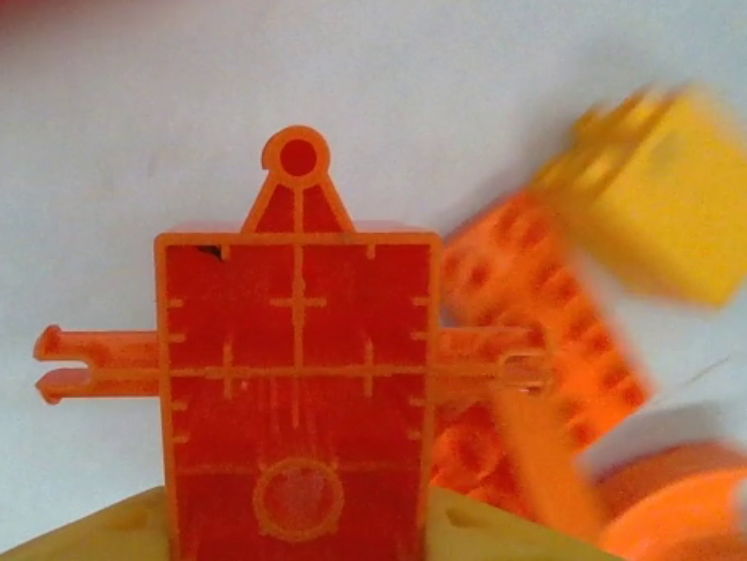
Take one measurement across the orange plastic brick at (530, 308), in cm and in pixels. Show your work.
Real size ≈ 6.1 cm
Edges: (473, 223), (610, 427)
Apparent size = √((610 − 473)² + (427 − 223)²) = 246 px
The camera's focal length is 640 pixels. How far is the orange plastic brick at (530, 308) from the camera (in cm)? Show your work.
Depth = focal length × real size / apparent size = 640 × 6.1 / 246 = 15.9 cm
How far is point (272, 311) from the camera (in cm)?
7.2
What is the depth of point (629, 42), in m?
0.161
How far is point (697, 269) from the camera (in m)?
0.134
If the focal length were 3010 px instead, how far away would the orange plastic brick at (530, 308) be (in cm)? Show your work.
Depth = focal length × real size / apparent size = 3010 × 6.1 / 246 = 74.6 cm
